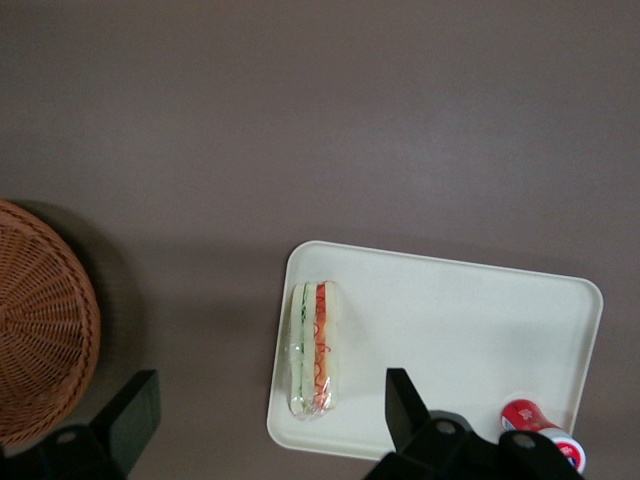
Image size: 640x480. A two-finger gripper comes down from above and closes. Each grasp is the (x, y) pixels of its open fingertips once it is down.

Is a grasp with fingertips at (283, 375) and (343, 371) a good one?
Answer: Yes

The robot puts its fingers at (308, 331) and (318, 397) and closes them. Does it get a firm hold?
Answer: No

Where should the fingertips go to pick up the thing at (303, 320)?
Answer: [[280, 356], [346, 359]]

